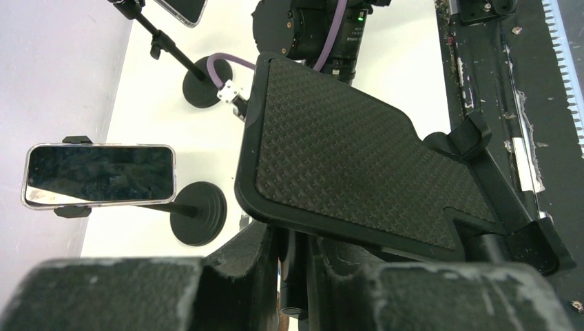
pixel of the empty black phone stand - (345, 166)
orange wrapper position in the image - can't see any orange wrapper
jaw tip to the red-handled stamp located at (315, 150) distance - no red-handled stamp in this image
